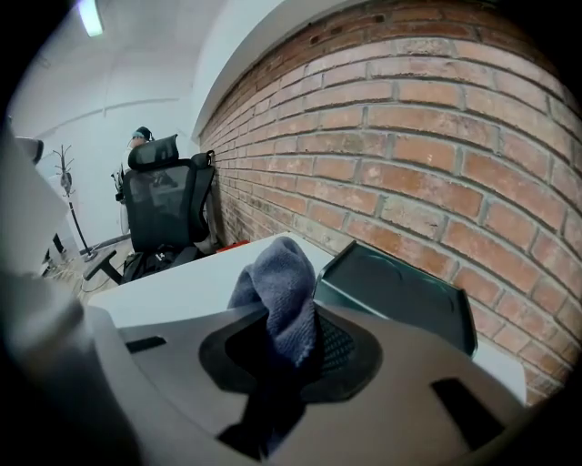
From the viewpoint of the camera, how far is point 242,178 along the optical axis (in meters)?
0.69

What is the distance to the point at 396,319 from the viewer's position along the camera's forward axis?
0.13m

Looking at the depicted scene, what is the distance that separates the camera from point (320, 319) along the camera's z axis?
3.14 inches

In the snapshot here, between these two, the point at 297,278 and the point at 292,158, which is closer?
the point at 297,278

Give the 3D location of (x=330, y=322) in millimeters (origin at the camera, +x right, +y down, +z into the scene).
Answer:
(21, 52, 72)

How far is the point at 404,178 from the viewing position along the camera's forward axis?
19.7 centimetres

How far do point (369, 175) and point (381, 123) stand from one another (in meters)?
0.11

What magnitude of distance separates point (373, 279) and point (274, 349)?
6.97 inches

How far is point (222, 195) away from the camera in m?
1.06

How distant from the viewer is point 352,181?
0.902 ft

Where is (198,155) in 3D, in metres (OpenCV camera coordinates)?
(-0.920, -0.758, 1.043)

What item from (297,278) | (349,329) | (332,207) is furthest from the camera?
(332,207)

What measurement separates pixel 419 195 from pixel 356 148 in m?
0.15

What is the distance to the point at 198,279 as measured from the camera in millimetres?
244

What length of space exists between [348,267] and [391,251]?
4.48 inches

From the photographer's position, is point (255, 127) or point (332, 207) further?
point (255, 127)

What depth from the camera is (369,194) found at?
25.5cm
